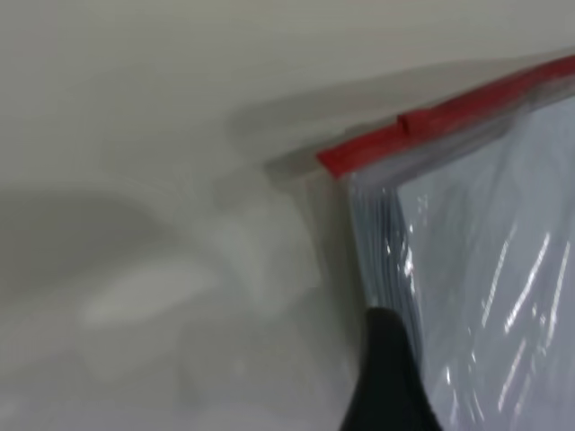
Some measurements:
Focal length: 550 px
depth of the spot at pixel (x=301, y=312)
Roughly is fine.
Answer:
19 cm
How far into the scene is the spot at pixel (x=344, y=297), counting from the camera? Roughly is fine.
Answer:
20 cm
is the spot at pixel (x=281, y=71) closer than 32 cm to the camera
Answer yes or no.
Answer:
yes
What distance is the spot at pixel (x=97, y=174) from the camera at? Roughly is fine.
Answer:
16 cm
